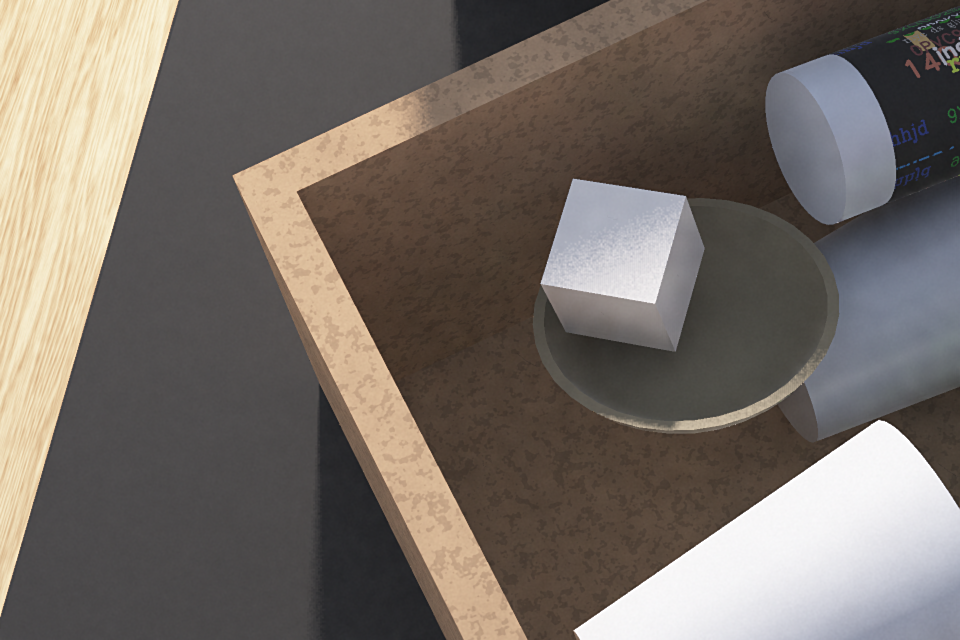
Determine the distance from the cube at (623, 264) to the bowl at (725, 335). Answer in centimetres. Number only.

4.8

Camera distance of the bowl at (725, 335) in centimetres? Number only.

60.7

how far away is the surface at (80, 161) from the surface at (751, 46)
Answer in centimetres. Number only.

92.4

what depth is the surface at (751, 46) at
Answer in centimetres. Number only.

61.9

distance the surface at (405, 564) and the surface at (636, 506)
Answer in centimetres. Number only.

7.0

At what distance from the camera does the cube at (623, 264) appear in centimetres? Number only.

57.4

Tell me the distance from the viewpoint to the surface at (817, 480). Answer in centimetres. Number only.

52.5

